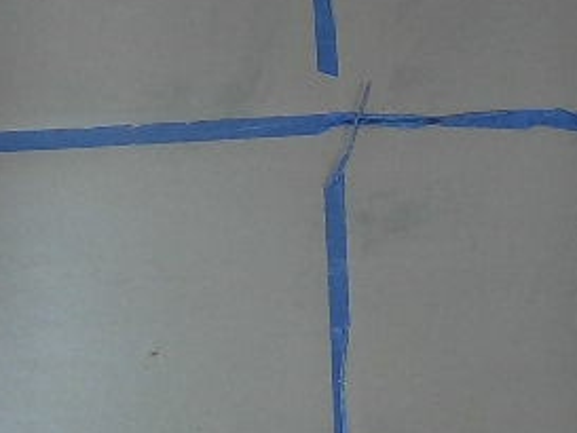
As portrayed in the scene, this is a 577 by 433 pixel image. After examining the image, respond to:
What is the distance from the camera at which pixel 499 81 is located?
1.547 feet

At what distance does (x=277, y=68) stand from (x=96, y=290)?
14.0 cm

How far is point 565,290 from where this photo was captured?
0.485 metres

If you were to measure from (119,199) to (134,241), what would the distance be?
2.2cm

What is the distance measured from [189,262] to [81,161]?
72 millimetres

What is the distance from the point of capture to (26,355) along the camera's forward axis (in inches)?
19.12

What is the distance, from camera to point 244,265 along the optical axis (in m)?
0.481

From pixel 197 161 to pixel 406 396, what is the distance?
0.155 m

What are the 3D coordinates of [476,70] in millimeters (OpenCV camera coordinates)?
(91, -71, 471)

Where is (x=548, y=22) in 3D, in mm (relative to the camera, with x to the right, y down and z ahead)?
(125, -94, 468)

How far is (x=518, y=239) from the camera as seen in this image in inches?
18.95

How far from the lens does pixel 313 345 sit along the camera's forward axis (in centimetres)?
48.7

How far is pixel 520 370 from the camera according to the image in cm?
48.9

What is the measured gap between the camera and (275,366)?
48.8cm

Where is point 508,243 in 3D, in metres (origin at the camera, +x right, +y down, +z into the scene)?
(0.107, 0.013, 0.482)

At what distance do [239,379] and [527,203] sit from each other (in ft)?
0.541

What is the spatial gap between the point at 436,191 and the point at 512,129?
47mm

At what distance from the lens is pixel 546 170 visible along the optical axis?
47.7cm
